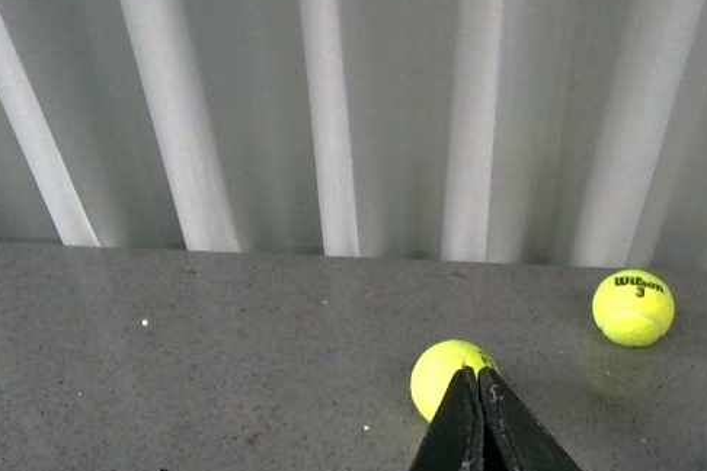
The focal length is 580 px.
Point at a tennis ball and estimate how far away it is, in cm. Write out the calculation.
Location: (633, 303)
Edges: (597, 290), (670, 326)
Size in the image = sqrt((670 - 597)^2 + (326 - 290)^2) = 81 px
True size: about 6.7 cm
Distance from the camera = focal length * true size / size in the image = 580 * 6.7 / 81 = 48.0 cm
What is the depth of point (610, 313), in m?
0.507
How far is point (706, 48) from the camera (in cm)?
49.7
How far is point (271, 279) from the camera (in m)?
0.601
